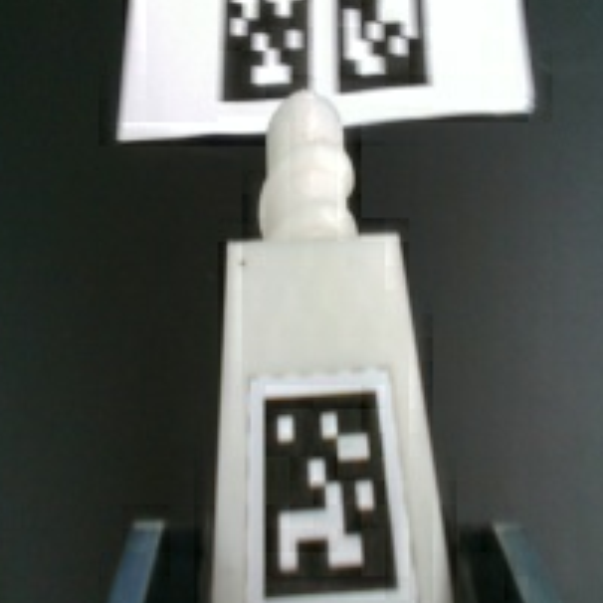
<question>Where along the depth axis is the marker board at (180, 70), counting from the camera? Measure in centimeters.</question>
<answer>25.4</answer>
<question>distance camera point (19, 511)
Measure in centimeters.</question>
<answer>20.8</answer>
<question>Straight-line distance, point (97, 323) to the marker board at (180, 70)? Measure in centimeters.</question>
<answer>8.8</answer>
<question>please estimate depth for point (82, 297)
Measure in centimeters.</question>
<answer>22.9</answer>
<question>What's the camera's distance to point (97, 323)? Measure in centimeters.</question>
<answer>22.6</answer>
